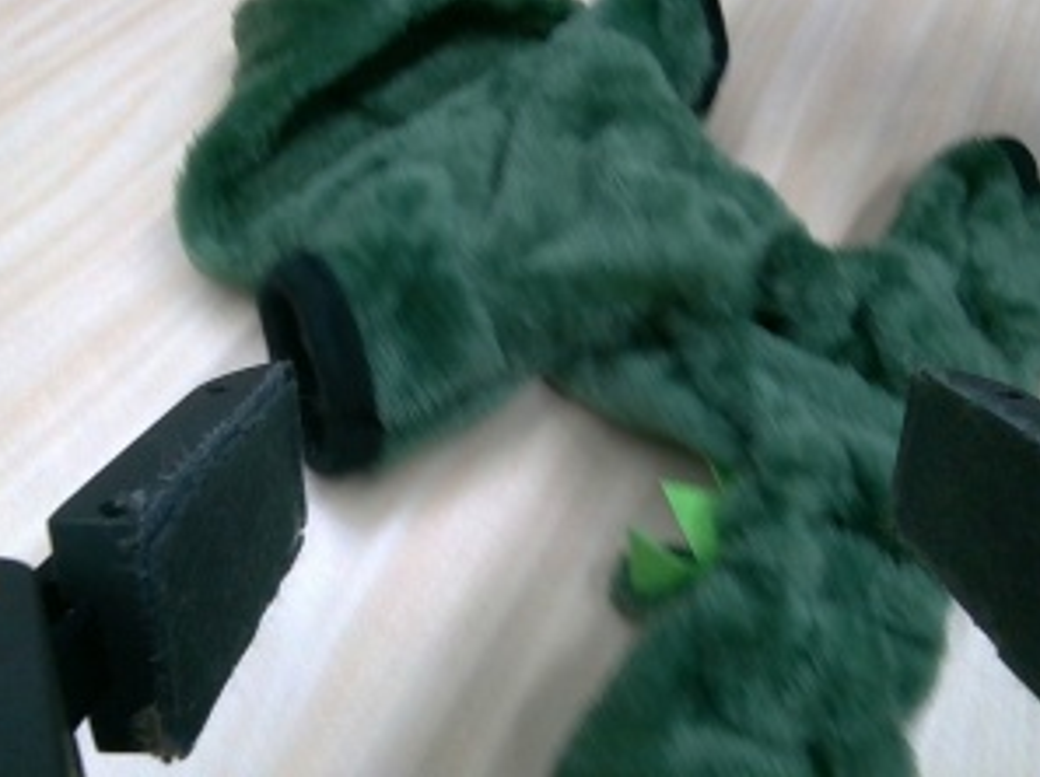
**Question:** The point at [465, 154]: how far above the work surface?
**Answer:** approximately 39 mm

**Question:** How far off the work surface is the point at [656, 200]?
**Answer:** approximately 52 mm

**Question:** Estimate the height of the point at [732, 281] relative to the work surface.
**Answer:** approximately 48 mm

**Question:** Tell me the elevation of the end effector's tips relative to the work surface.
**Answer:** approximately 75 mm

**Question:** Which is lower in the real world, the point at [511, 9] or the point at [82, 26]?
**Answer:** the point at [82, 26]

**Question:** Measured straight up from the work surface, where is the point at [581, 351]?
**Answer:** approximately 24 mm

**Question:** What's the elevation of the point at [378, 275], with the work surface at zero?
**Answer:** approximately 40 mm

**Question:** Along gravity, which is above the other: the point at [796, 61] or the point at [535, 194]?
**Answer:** the point at [535, 194]

